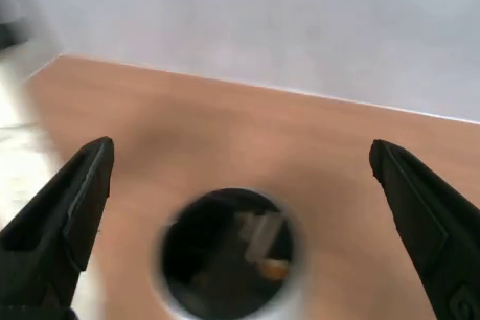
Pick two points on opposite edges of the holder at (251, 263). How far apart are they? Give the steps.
Physical size ≈ 13.9 cm
Opposite edges: (157, 263), (303, 263)
Size in pixels = 303 - 157 = 146 px
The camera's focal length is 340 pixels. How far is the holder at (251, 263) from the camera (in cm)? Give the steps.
Depth = focal length × physical size / size in pixels = 340 × 13.9 / 146 = 32.4 cm
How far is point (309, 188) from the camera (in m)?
0.61
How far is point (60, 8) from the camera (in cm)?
100.6
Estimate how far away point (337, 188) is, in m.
0.59
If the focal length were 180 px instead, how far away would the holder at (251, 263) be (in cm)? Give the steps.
Depth = focal length × physical size / size in pixels = 180 × 13.9 / 146 = 17.1 cm
